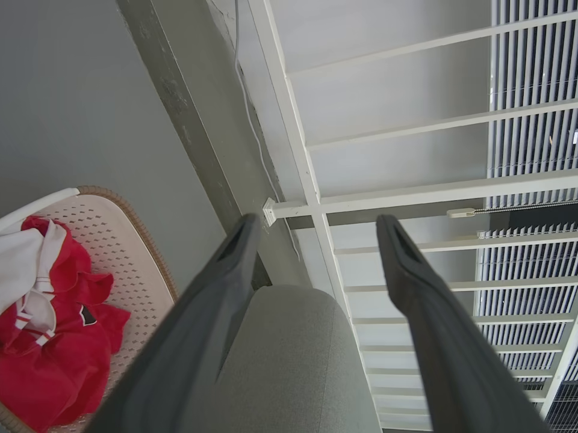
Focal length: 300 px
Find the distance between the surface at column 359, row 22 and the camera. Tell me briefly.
Around 80.7cm.
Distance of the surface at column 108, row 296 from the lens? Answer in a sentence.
It's 45.5cm away.
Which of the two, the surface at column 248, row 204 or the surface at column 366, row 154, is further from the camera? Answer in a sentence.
It would be the surface at column 366, row 154.
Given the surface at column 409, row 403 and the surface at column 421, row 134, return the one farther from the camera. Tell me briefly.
The surface at column 409, row 403, by depth.
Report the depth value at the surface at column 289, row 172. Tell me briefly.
Estimated at 111.4cm.
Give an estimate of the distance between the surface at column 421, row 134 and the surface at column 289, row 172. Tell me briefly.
approx 48.4cm
